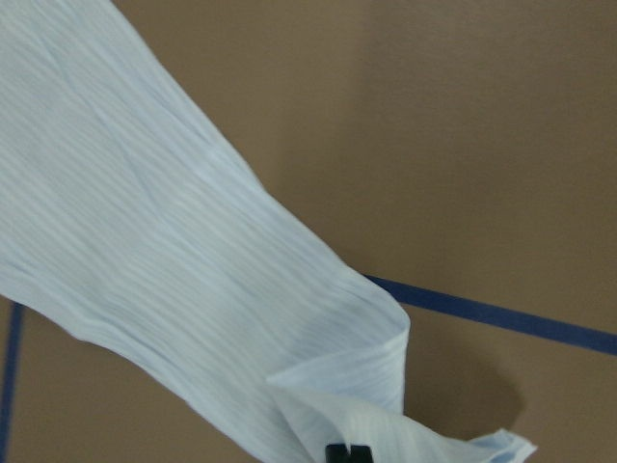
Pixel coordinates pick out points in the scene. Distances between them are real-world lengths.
The spot at pixel <168, 99> and the spot at pixel <253, 83> are 50 mm apart.
The range from the camera to the spot at pixel <168, 99> is 248 mm.
The segment joining the spot at pixel <280, 43> and the spot at pixel <172, 300> has a length of 152 mm.
The camera sees the spot at pixel <253, 83> at a depth of 238 mm.
The spot at pixel <144, 26> has a depth from the camera of 248 mm.
